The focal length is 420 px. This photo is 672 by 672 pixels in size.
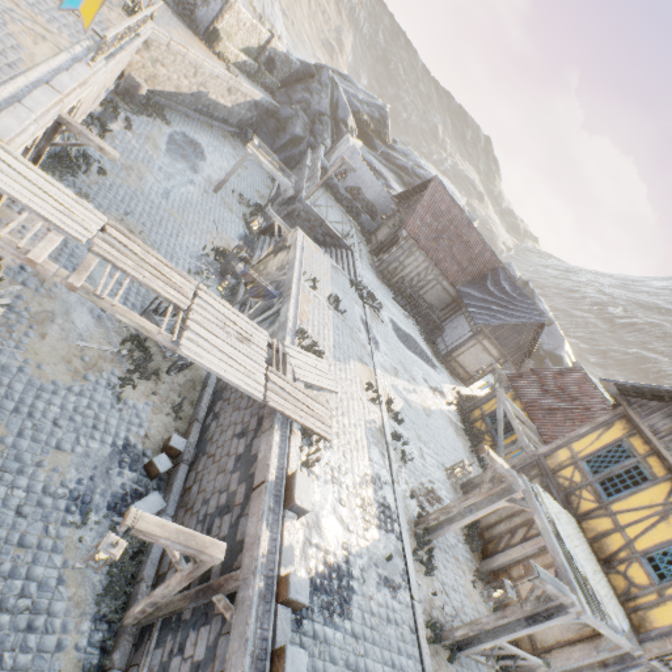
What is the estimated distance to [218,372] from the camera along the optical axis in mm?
8241

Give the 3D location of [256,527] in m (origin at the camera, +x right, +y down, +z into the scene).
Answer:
(-1.37, 3.30, 7.05)

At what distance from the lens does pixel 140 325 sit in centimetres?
769

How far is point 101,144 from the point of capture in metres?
11.4

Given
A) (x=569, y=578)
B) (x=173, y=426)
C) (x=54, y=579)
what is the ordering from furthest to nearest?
(x=173, y=426)
(x=569, y=578)
(x=54, y=579)

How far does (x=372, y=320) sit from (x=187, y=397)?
9.56 metres

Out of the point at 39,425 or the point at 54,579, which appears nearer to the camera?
the point at 54,579

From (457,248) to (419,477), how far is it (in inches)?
699

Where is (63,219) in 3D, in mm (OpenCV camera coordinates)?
(-4843, -2054, 7711)

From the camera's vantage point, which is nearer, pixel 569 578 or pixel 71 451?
pixel 569 578

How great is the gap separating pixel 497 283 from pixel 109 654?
84.9 ft

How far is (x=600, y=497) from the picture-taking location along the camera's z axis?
11.4m

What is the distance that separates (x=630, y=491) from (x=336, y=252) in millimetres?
17883

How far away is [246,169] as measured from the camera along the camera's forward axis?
2997 cm

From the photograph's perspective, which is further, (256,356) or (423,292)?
(423,292)

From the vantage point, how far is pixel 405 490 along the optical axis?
11661 mm

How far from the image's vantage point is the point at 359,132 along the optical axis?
4170 cm

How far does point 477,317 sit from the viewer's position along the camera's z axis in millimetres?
23513

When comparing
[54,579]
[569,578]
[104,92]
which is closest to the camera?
[54,579]

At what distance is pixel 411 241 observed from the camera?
25.0 meters

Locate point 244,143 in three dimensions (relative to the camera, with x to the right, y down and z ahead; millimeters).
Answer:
(-6991, -14684, 33285)

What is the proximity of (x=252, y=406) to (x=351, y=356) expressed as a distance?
5001mm

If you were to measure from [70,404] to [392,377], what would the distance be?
1085 cm
